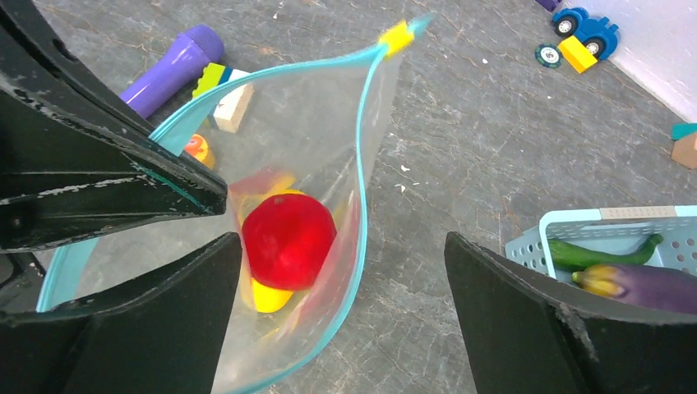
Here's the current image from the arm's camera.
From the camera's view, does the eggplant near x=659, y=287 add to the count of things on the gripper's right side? yes
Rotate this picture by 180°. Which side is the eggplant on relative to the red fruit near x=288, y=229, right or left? left
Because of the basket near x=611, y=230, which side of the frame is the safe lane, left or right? left
